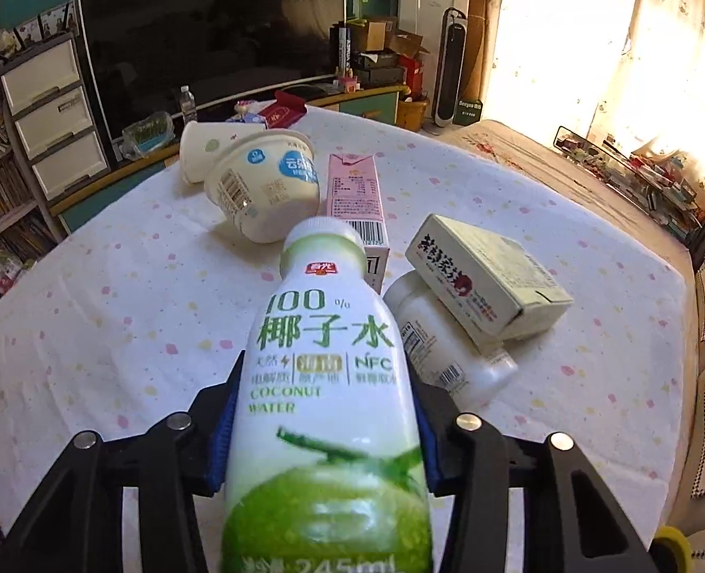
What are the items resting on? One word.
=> Tablecloth
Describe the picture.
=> A black gripper holds a bottle of coconut water above a table with a speckled white cloth, where cartons and containers lie in a lived-in room.
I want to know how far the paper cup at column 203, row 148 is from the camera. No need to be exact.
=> 27 cm
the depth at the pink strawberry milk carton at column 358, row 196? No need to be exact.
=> 22 cm
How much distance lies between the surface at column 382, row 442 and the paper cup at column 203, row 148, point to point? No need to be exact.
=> 31 cm
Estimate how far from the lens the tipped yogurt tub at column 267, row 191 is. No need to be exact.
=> 20 cm
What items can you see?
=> A coconut water bottle, a white bottle lying down, a pale box, a pink carton and tipped-over tubs are in view.
